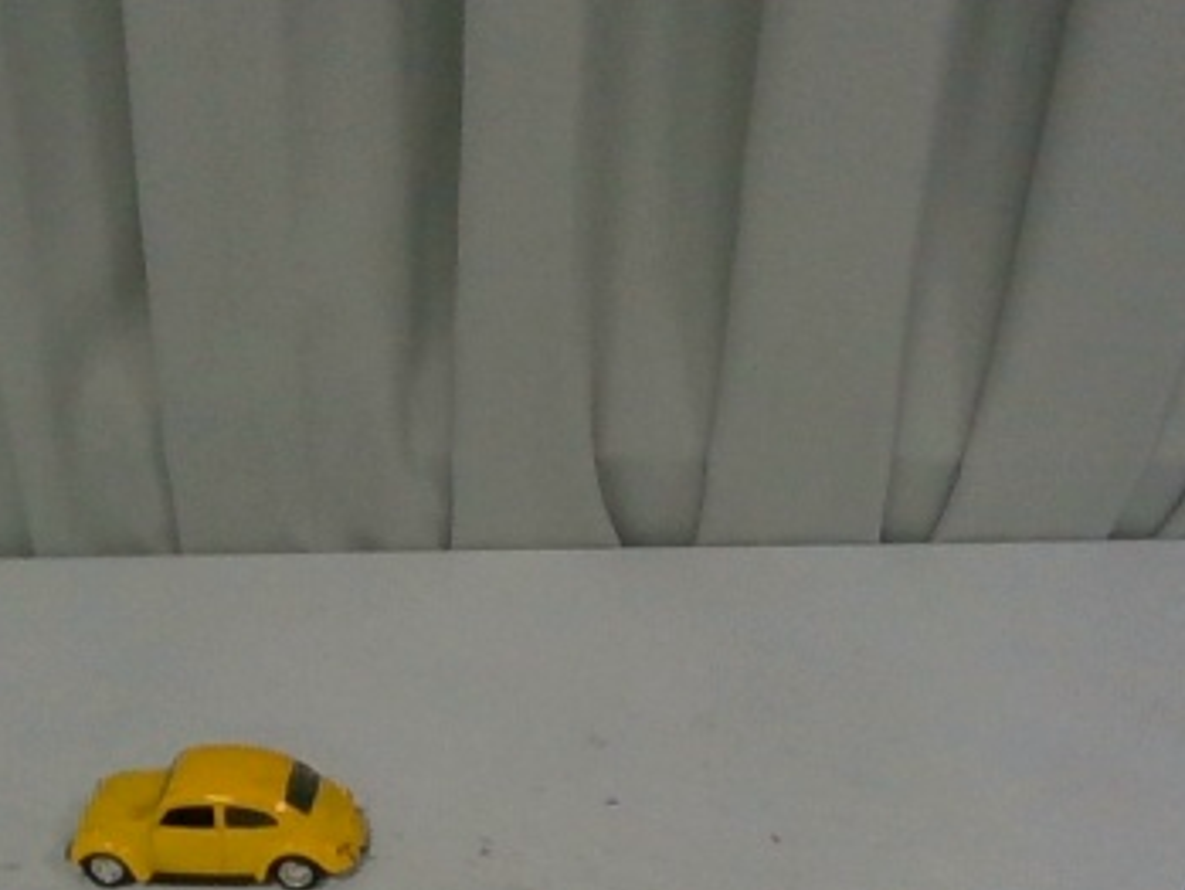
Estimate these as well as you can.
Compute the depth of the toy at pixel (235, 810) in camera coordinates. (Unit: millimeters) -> 473 mm or so.
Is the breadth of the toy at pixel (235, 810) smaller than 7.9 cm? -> Yes
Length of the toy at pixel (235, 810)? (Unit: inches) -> Best guess, 4 in.
